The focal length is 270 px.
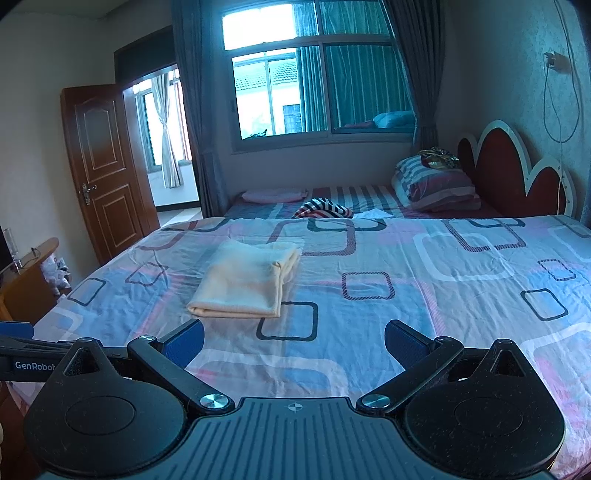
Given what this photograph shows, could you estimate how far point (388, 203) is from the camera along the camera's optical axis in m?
1.829

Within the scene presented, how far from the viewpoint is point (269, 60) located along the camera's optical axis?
2.133 meters

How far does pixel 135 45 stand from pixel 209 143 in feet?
5.002

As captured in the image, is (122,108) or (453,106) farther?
(122,108)

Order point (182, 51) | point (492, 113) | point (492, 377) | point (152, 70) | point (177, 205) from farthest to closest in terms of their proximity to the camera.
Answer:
point (177, 205) → point (152, 70) → point (182, 51) → point (492, 113) → point (492, 377)

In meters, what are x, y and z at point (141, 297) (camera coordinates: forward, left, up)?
(0.576, 0.365, -0.100)

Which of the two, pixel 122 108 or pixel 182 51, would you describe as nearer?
pixel 182 51

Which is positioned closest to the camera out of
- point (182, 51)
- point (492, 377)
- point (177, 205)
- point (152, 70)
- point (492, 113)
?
point (492, 377)

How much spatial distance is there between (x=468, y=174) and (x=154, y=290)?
2.229m

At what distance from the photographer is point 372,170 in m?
2.237

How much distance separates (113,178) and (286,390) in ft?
8.880

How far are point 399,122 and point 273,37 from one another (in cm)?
142.3

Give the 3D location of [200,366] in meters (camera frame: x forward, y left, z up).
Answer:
(0.397, 0.152, -0.179)

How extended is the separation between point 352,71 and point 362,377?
2533 millimetres

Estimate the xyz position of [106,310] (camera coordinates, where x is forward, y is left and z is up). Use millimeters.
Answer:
(521, 437, -129)

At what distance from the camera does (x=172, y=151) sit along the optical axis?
12.605ft

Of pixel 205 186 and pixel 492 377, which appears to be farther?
pixel 205 186

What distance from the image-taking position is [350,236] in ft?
2.593

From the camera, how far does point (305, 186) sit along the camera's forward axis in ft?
7.742

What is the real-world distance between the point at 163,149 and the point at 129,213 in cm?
190.5

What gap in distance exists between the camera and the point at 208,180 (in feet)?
7.600

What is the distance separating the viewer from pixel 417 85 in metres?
1.777

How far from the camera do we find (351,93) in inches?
84.41
